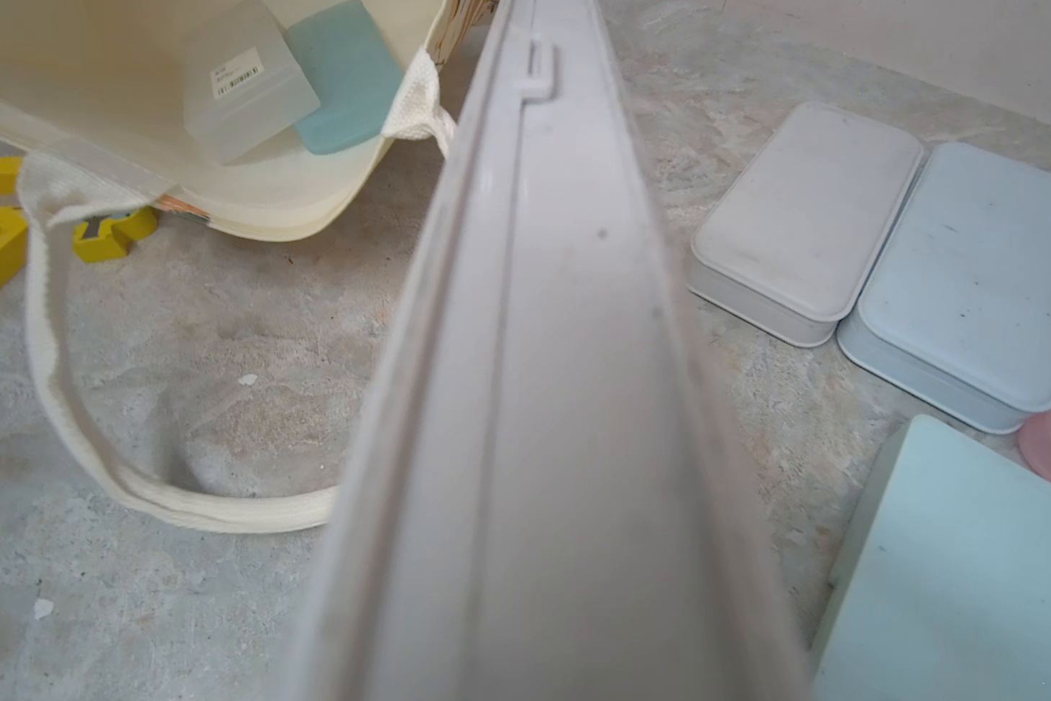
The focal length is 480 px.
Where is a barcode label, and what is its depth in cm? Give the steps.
Pixel: (241, 70)
Endpoints: (212, 85), (259, 59)
Size in the image = sqrt((259 - 212)^2 + (85 - 59)^2) = 54 px
Physical size ≈ 3.0 cm
Distance from the camera = focal length * physical size / size in the image = 480 * 3.0 / 54 = 26.7 cm
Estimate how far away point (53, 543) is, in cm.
20.6
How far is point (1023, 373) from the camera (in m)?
0.23
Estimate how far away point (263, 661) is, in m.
0.18
